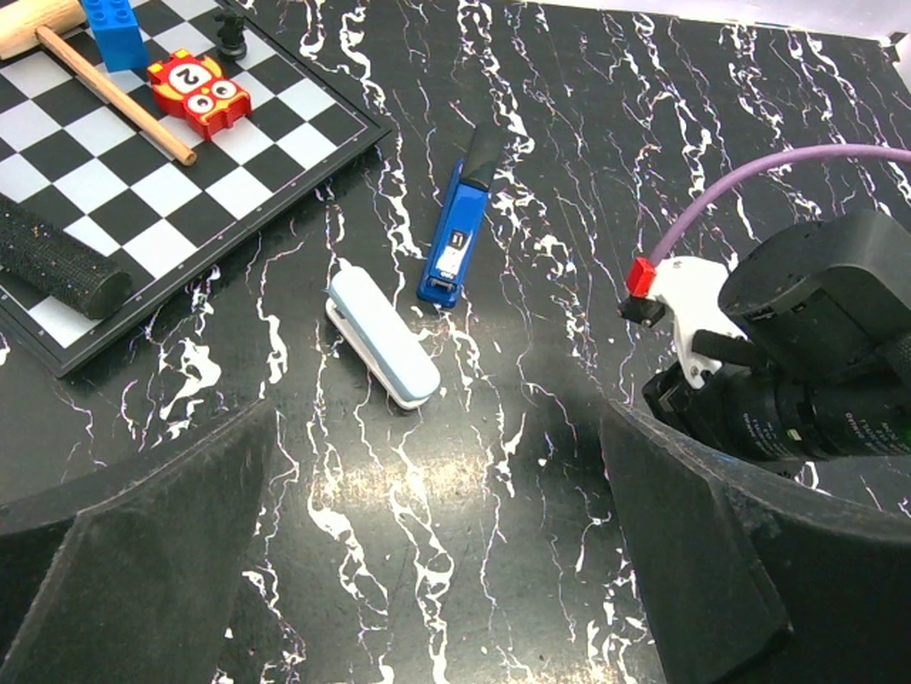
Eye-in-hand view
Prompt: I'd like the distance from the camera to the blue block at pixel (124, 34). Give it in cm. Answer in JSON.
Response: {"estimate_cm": 41.7}

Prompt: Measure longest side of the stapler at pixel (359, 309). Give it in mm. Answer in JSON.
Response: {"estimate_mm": 104}

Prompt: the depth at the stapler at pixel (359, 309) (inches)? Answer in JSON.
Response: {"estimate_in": 14.9}

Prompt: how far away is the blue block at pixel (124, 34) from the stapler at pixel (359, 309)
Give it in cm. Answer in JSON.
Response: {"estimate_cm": 28.3}

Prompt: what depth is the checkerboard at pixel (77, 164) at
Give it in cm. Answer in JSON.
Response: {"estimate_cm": 40.2}

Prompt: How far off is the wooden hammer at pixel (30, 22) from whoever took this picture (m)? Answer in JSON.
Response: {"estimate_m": 0.414}

